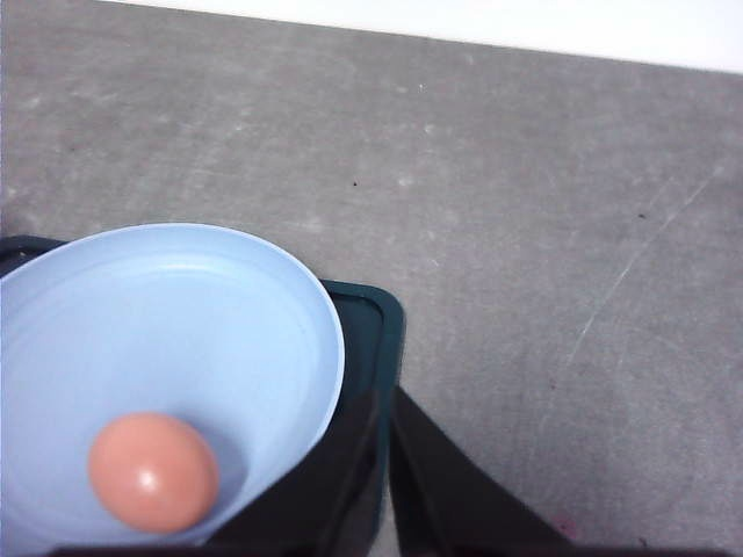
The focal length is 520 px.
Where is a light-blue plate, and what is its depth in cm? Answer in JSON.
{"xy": [197, 324], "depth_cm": 30.2}
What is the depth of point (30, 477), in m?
0.238
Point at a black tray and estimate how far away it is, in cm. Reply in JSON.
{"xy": [373, 318], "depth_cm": 31.9}
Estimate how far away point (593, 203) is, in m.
0.418
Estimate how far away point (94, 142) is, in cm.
42.5
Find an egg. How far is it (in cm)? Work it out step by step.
Location: (153, 472)
Edge pixels: (153, 412), (153, 532)
Apparent span = 532 − 412 = 120 px
True span ≈ 4.9 cm
Distance from the camera = focal length × true span / apparent span = 520 × 4.9 / 120 = 21.2 cm
